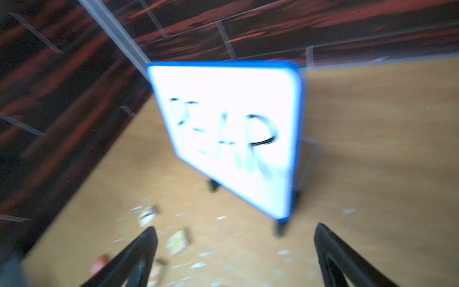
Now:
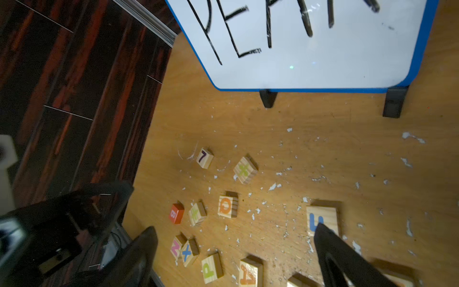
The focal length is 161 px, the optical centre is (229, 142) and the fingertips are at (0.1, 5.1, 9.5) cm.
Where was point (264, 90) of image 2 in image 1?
[210, 179]
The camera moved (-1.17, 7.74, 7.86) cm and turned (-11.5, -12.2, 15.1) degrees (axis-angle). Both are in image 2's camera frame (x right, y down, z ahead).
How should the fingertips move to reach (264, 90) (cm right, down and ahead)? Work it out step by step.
In image 1: (210, 179)
Lens distortion: small, but non-square pixels can throw off triangulation
Depth by eye ≈ 25.5 cm
Right of the camera ≈ 5.6 cm
Down from the camera ≈ -7.7 cm
From the fingertips = (right, down, depth) - fingertips = (5.6, -7.7, 25.5) - (0.1, 5.1, 9.5) = (5.5, -12.8, 16.0) cm
Between the fingers? no
